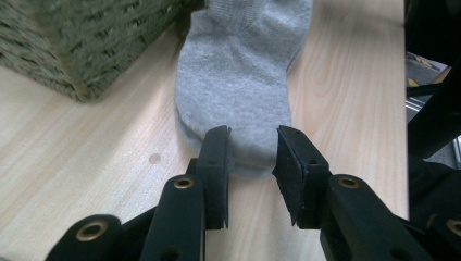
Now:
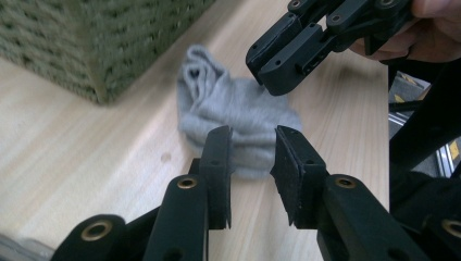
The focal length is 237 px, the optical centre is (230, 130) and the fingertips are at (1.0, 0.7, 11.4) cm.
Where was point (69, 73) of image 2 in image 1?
[42, 67]
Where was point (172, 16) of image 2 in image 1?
[160, 1]
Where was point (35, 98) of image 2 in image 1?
[10, 97]
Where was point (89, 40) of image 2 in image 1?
[55, 29]
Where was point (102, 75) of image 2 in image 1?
[79, 69]
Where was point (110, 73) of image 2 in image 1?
[88, 66]
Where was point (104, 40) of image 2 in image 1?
[76, 29]
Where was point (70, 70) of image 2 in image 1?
[43, 64]
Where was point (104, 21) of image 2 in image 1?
[73, 6]
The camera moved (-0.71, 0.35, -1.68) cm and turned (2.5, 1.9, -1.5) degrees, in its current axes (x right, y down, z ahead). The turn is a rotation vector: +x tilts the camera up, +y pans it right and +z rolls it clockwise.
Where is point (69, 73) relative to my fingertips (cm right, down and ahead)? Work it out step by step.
Same point in image 1: (42, 67)
Lens distortion: small
Corrected for the turn = (42, 67) rotated by (-2.5, -1.9, 1.5) degrees = (33, 71)
Disparity in x = 33 - 69 = -36 px
Pixels from centre = 33 - 230 = -197 px
Depth = (focal length * move right - pixels from centre * move ahead) / disparity = (237 * (-0.71) - (-197) * (-1.68)) / (-36) = (-168.27 - 330.96) / (-36) = -499.23 / (-36) = 13.9 cm
Right of the camera ≈ -9.6 cm
Down from the camera ≈ -3.4 cm
From the fingertips = (right, down, depth) - fingertips = (-9.6, -3.4, 13.9) - (1.0, 0.7, 11.4) = (-10.6, -4.1, 2.5) cm
Is that point where the fingertips would close? no
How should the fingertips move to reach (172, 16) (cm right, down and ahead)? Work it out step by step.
Same point in image 1: (160, 1)
Lens distortion: small
Corrected for the turn = (160, 1) rotated by (-2.5, -1.9, 1.5) degrees = (156, 11)
Disparity in x = 156 - 172 = -16 px
Pixels from centre = 156 - 230 = -74 px
Depth = (focal length * move right - pixels from centre * move ahead) / disparity = (237 * (-0.71) - (-74) * (-1.68)) / (-16) = (-168.27 - 124.32) / (-16) = -292.59 / (-16) = 18.3 cm
Right of the camera = (x - centre x) * depth / focal length = (172 - 230) * 18.3 / 237 = -4.5 cm
Down from the camera = (y - centre y) * depth / focal length = (16 - 130) * 18.3 / 237 = -8.8 cm
From the fingertips = (right, down, depth) - fingertips = (-4.5, -8.8, 18.3) - (1.0, 0.7, 11.4) = (-5.5, -9.5, 6.9) cm
Is that point where the fingertips would close? no
